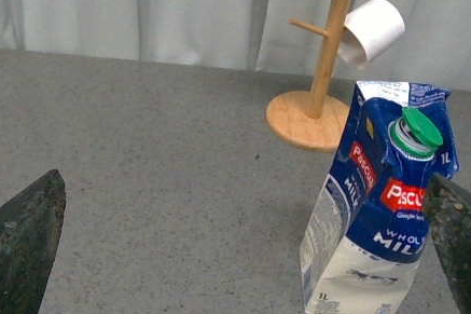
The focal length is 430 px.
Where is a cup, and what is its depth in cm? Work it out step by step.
Pixel: (375, 25)
Endpoints: (340, 56), (394, 7)
Size in pixels = √((394 − 340)² + (56 − 7)²) = 73 px
Physical size ≈ 8.9 cm
Distance from the camera = focal length × physical size ÷ size in pixels = 430 × 8.9 ÷ 73 = 52.4 cm
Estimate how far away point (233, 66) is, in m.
0.724
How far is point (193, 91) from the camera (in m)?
0.662
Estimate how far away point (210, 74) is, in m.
0.707
